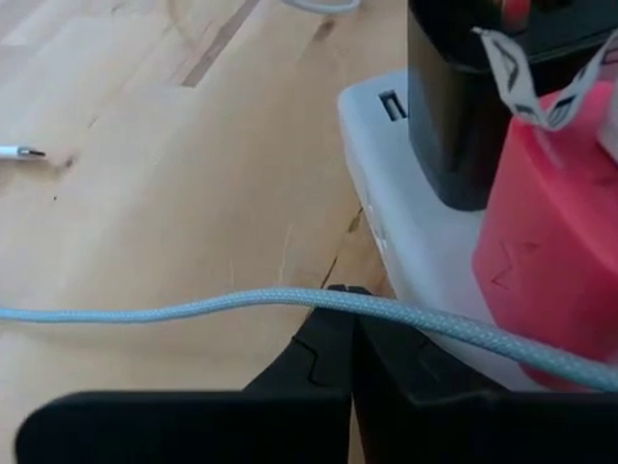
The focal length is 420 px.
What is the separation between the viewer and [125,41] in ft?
0.839

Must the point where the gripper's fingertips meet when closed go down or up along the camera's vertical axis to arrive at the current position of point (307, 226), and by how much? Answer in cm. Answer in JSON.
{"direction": "up", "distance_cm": 2.2}

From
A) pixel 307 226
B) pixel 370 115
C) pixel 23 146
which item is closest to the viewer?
pixel 370 115

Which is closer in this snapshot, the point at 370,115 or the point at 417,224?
the point at 417,224

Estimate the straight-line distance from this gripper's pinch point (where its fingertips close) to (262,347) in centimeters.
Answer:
4.1

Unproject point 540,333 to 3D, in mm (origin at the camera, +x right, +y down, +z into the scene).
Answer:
(43, 19, 77)

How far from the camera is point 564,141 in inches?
2.60

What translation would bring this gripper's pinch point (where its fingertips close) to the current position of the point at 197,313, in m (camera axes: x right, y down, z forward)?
(-0.048, 0.008, 0.034)

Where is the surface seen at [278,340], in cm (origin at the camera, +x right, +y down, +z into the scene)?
(-1.0, 3.6, 13.7)

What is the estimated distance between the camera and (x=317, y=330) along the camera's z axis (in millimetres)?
79

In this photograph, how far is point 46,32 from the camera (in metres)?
0.283

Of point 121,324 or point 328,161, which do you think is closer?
point 121,324

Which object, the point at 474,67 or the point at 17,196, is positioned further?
the point at 17,196

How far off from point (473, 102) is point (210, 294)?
0.108 metres

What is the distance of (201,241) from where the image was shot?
0.164 metres

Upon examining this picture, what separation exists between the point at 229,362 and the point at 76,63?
219 mm

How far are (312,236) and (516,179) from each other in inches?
3.59

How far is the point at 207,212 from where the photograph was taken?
172 mm

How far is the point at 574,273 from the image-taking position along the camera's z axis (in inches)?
2.52

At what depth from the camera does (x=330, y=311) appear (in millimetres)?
89

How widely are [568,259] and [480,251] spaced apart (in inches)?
1.06

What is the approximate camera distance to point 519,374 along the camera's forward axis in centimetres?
8.4

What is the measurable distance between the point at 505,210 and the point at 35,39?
1.070ft

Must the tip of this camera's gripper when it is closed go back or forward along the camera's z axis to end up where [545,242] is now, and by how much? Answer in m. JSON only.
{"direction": "back", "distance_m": 0.041}

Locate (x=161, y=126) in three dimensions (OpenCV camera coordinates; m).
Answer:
(-0.073, -0.052, 0.206)

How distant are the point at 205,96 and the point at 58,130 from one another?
82 millimetres

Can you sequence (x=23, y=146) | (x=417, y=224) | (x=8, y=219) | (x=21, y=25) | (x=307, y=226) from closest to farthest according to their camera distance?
(x=417, y=224)
(x=307, y=226)
(x=8, y=219)
(x=23, y=146)
(x=21, y=25)
